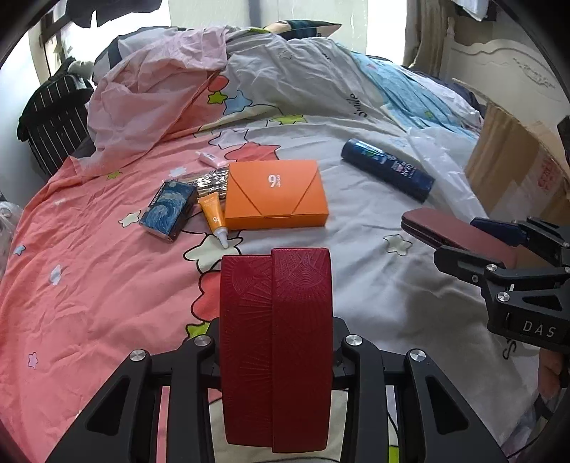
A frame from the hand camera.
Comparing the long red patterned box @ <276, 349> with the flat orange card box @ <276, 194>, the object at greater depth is the flat orange card box.
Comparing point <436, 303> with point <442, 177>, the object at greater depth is point <442, 177>.
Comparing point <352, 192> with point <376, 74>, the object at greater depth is point <376, 74>.
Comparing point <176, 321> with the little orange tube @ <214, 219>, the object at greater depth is the little orange tube @ <214, 219>.
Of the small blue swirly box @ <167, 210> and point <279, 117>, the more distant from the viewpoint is point <279, 117>.
